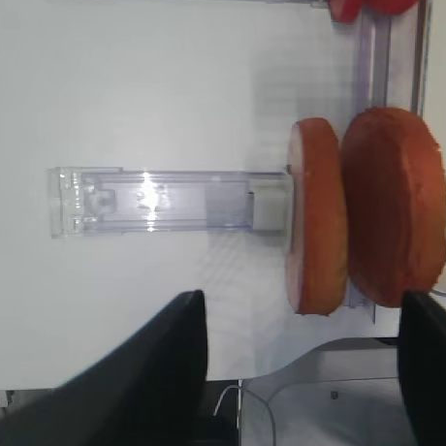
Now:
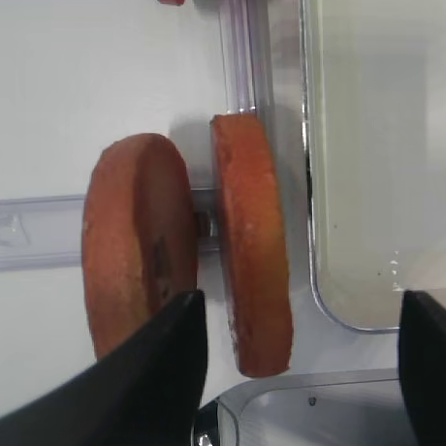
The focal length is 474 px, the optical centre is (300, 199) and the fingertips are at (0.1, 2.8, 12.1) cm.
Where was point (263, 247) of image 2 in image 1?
[434, 196]
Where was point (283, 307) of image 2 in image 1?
[442, 243]
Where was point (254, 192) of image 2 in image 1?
[426, 158]
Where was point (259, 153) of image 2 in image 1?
[426, 133]
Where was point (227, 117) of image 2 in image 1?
[386, 109]
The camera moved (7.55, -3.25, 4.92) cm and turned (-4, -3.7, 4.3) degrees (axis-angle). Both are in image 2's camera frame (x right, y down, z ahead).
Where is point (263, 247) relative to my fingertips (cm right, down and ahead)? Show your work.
In image 1: (434, 196)
Lens distortion: small
With the camera's turn undone = (434, 196) rotated by (4, 3.7, -4.3) degrees = (466, 151)
Disparity in x = 466 - 263 = 203 px
Pixels from centre = 466 - 300 = 166 px
Depth = (focal length × move right - pixels from centre × move ahead) / disparity = (474 × 7.55 - 166 × 4.92) / 203 = (3578.7 - 816.72) / 203 = 2761.98 / 203 = 13.6 cm
Right of the camera = (x - centre x) × depth / focal length = (263 - 300) × 13.6 / 474 = -1.1 cm
Down from the camera = (y - centre y) × depth / focal length = (247 - 199) × 13.6 / 474 = 1.4 cm
Offset = (right, down, depth) - fingertips = (-1.1, 1.4, 13.6) - (0.1, 2.8, 12.1) = (-1.2, -1.4, 1.5) cm
Between the fingers? no
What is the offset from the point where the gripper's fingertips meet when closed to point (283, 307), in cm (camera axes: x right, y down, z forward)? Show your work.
In image 1: (442, 243)
Lens distortion: small
With the camera's turn undone = (442, 243) rotated by (4, 3.7, -4.3) degrees = (477, 198)
Disparity in x = 477 - 283 = 194 px
Pixels from centre = 477 - 300 = 177 px
Depth = (focal length × move right - pixels from centre × move ahead) / disparity = (474 × 7.55 - 177 × 4.92) / 194 = (3578.7 - 870.84) / 194 = 2707.86 / 194 = 14.0 cm
Right of the camera = (x - centre x) × depth / focal length = (283 - 300) × 14.0 / 474 = -0.5 cm
Down from the camera = (y - centre y) × depth / focal length = (307 - 199) × 14.0 / 474 = 3.2 cm
Offset = (right, down, depth) - fingertips = (-0.5, 3.2, 14.0) - (0.1, 2.8, 12.1) = (-0.6, 0.4, 1.9) cm
Between the fingers? no
